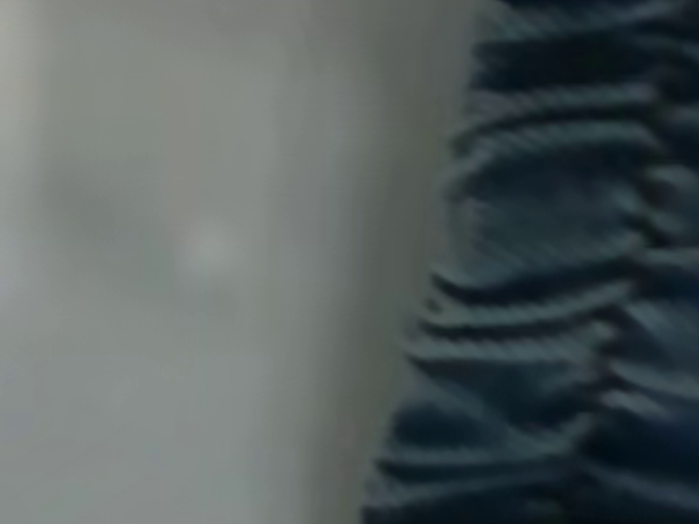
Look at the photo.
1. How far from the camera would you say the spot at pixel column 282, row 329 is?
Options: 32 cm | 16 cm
16 cm
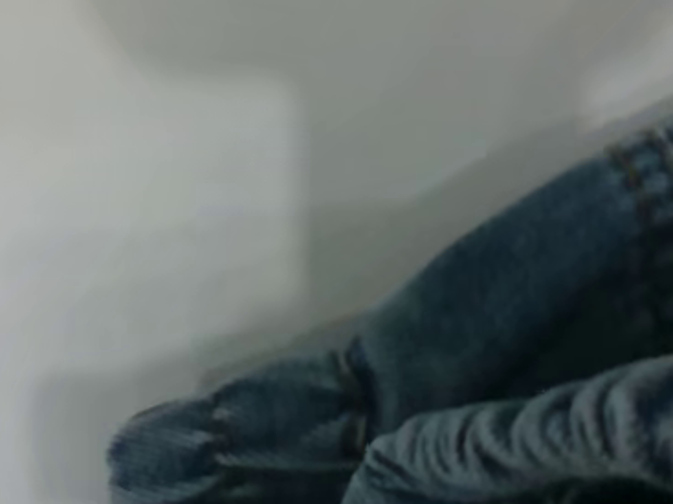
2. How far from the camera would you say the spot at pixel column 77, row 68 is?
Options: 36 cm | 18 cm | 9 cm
18 cm
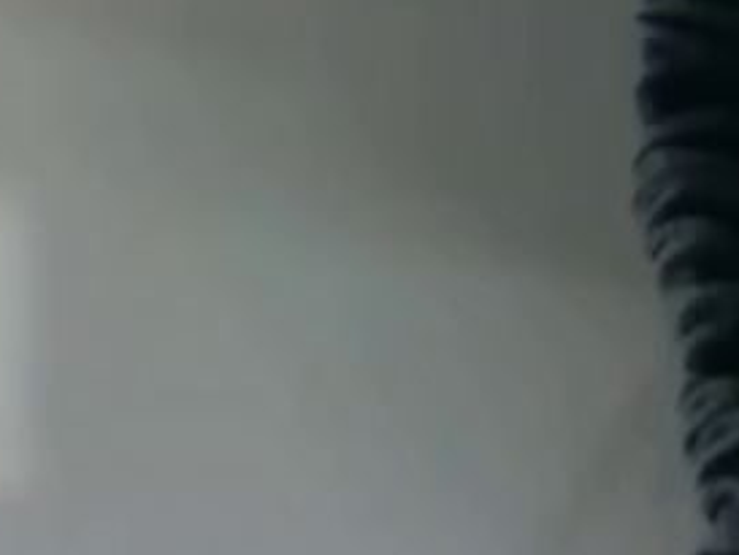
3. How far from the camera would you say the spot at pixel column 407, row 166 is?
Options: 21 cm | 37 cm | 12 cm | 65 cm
21 cm
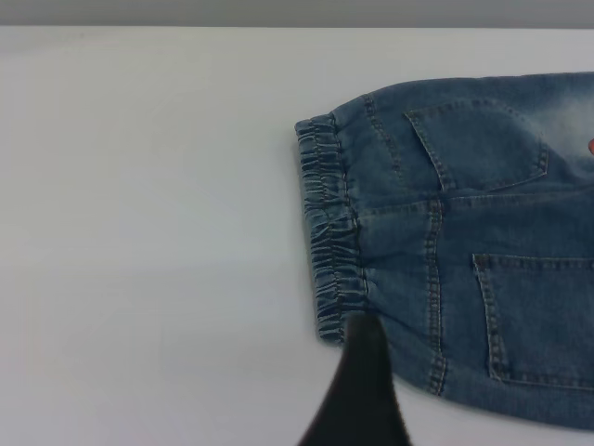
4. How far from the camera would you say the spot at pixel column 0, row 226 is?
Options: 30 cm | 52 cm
52 cm
